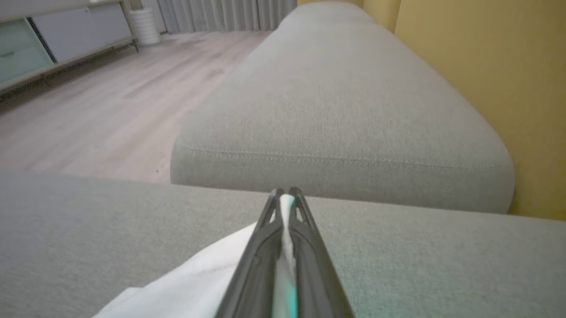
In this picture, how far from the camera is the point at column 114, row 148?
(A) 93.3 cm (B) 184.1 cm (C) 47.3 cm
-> A
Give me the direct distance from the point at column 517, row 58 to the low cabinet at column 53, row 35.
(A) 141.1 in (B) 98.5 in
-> B
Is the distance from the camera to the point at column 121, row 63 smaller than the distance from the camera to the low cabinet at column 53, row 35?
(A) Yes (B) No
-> B
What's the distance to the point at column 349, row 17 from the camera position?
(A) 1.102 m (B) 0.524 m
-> A
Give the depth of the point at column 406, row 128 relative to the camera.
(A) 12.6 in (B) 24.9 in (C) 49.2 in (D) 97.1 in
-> A
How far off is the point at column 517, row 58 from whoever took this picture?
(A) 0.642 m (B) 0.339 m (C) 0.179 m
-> B
